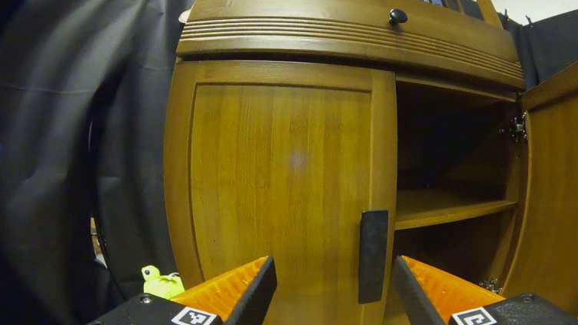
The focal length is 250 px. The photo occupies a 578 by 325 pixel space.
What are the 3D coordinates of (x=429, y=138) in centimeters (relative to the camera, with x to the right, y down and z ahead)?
(37.1, -7.0, 57.1)

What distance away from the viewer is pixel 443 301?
0.076 metres

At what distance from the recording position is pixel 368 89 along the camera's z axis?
0.857 feet

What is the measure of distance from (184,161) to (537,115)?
20.01 inches

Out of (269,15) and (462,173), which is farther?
(462,173)

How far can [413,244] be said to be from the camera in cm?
63.0

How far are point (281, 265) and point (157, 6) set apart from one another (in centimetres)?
95.1

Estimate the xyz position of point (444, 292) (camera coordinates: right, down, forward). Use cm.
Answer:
(6.9, 7.3, 8.3)

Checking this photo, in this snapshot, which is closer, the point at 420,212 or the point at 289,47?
the point at 289,47

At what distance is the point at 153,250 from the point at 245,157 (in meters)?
0.629

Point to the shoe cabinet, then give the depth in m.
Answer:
(275,177), 0.263 m

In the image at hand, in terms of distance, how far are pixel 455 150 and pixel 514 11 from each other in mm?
1156

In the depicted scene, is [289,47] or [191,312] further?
[289,47]

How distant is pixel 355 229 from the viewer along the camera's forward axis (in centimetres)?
26.8

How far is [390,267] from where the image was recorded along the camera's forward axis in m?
0.257

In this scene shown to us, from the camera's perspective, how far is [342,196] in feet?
0.875

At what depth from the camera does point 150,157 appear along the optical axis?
2.064 ft

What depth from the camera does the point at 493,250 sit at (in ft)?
1.102
